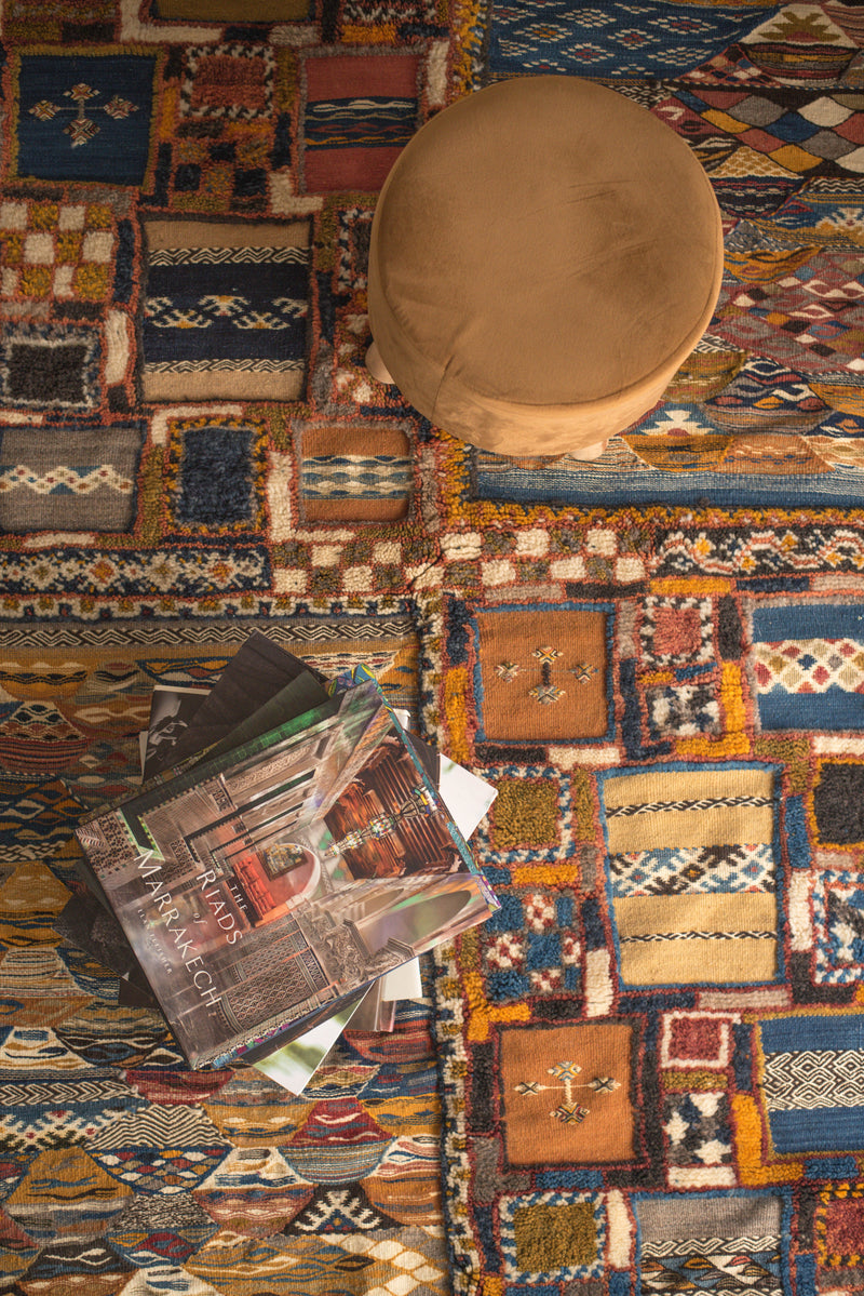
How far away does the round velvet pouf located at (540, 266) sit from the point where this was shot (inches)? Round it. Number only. 40
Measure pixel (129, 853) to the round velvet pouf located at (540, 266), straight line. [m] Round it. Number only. 0.69
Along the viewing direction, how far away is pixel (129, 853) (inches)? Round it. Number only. 44
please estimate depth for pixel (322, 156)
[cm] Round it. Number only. 142
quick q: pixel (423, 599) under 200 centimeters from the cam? Yes.
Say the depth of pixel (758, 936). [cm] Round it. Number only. 137
